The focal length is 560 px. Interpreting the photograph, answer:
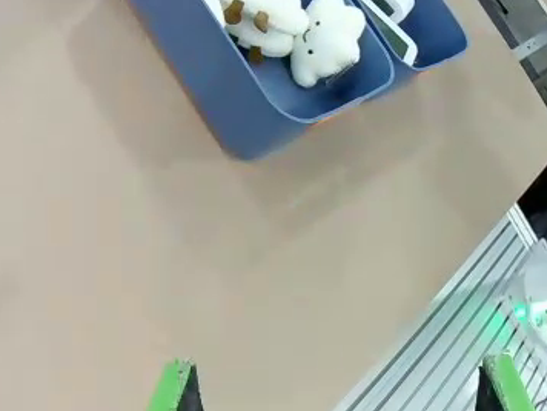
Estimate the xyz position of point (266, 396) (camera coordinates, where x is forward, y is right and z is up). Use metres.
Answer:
(0.469, -0.008, -0.166)

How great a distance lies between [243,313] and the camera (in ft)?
1.603

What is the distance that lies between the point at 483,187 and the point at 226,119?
43.9 cm

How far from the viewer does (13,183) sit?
0.417m

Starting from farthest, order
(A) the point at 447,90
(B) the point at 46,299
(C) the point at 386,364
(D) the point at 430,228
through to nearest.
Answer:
1. (A) the point at 447,90
2. (C) the point at 386,364
3. (D) the point at 430,228
4. (B) the point at 46,299

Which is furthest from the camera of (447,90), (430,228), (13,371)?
(447,90)

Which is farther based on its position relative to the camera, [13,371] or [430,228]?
[430,228]

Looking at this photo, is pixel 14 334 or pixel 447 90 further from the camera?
pixel 447 90

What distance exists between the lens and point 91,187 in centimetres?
45.4

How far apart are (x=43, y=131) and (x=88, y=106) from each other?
0.050 meters

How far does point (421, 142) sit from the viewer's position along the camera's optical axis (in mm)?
732

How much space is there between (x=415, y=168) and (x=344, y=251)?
0.189 metres

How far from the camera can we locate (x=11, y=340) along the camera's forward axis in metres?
0.374

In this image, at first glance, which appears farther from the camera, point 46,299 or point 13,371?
point 46,299

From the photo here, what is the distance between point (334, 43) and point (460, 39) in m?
0.260

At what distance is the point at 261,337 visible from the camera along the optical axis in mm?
489

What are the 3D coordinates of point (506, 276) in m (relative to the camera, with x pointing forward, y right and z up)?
(0.968, 0.431, -0.131)

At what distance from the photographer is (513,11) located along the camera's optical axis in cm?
346.6

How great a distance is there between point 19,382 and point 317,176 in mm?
368

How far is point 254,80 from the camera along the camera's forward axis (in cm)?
46.6

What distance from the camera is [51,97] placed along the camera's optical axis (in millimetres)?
462

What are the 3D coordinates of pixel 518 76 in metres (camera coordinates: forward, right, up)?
(0.997, 0.472, 0.258)

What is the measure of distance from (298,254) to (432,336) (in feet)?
1.204
